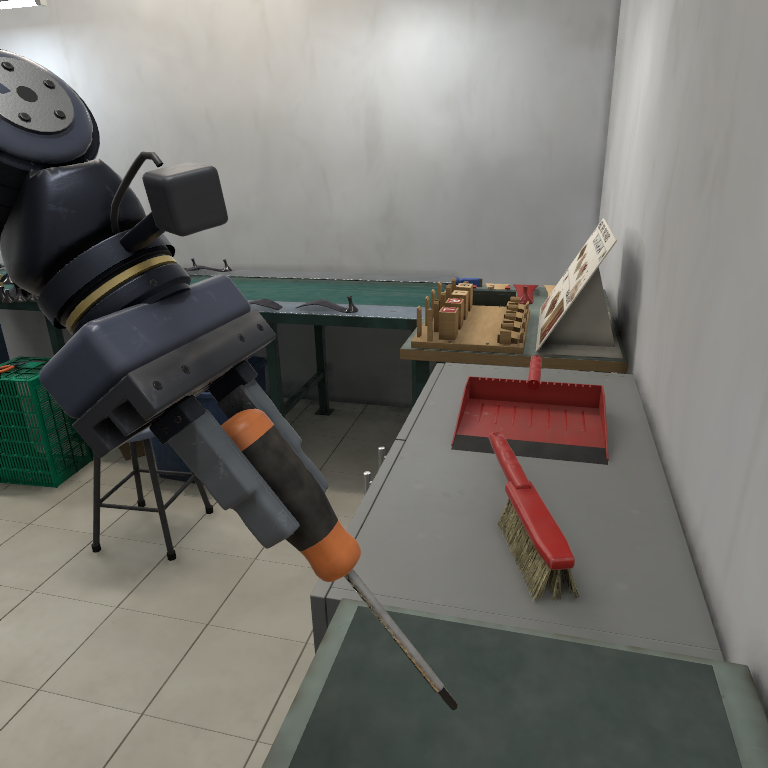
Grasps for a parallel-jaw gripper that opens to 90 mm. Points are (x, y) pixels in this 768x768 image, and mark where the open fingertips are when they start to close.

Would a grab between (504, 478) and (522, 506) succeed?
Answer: No

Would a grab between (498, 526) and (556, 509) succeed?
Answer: Yes

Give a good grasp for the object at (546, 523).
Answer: [[497, 520], [556, 514]]

